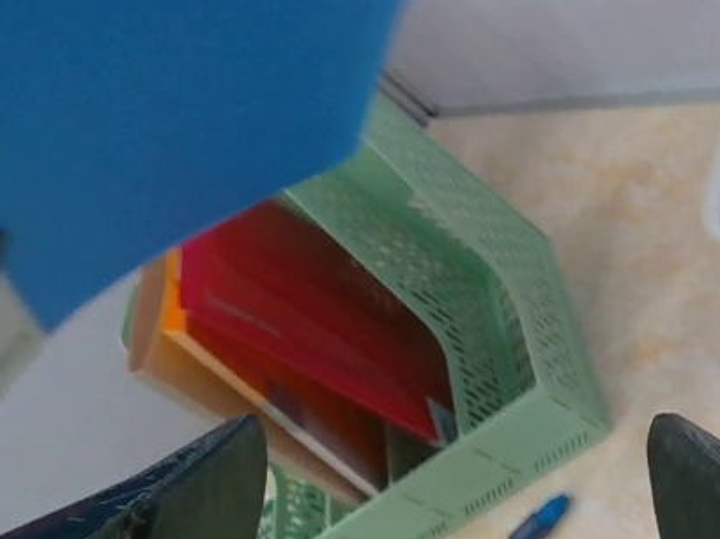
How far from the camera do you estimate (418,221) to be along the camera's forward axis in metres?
0.764

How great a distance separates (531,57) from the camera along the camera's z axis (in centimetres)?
88.0

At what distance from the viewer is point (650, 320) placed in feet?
2.012

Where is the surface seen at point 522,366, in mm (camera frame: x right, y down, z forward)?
(153, 91, 701)

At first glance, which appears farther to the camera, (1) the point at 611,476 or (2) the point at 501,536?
(2) the point at 501,536

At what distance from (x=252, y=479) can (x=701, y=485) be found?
77 mm

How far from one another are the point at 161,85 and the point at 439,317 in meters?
0.422

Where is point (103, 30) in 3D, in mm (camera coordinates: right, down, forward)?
(-82, -78, 271)

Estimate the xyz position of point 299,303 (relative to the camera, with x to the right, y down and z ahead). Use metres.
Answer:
(-0.044, 0.027, 0.603)

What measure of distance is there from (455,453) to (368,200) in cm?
25.8

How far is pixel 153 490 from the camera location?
0.338ft

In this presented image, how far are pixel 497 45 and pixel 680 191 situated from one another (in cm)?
32.7

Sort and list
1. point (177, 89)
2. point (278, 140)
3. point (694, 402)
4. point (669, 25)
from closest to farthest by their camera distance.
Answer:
point (177, 89), point (278, 140), point (694, 402), point (669, 25)

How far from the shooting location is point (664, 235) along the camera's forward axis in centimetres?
65.0

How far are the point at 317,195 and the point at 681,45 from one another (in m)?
0.369

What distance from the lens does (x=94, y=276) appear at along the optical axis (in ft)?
1.202

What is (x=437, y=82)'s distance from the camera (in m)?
1.079

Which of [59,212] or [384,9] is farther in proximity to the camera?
[384,9]

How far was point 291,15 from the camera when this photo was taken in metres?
0.323

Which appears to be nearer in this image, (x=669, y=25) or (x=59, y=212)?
(x=59, y=212)

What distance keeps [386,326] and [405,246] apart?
8.7cm

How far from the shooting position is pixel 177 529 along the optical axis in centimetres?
10.3

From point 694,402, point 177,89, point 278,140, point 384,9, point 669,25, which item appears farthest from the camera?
point 669,25
